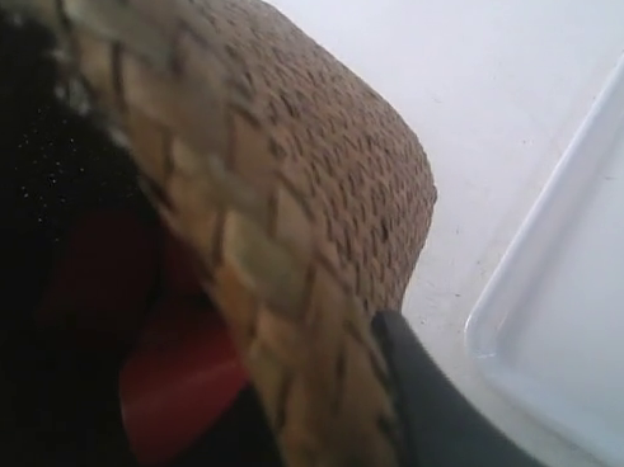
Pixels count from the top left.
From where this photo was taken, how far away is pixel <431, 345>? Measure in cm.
36.9 centimeters.
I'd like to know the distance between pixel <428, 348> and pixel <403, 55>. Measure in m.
Roughly 0.211 meters in a straight line.
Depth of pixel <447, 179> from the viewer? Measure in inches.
I'd say 15.9 inches.
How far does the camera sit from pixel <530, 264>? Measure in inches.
Its depth is about 14.6 inches.
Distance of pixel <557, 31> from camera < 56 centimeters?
Yes.
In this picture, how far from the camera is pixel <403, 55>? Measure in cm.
I'd estimate 44.6 centimeters.
